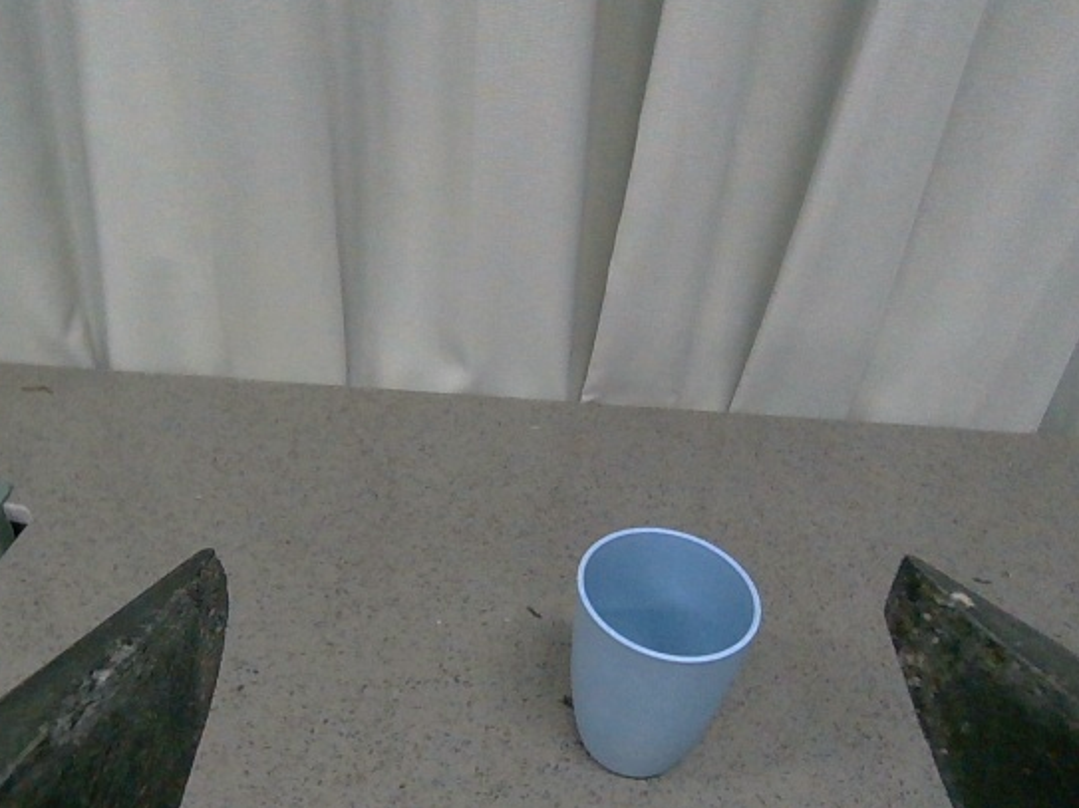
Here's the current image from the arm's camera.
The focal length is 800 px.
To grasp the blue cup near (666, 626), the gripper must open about 7 centimeters.
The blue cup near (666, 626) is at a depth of 40 centimeters.
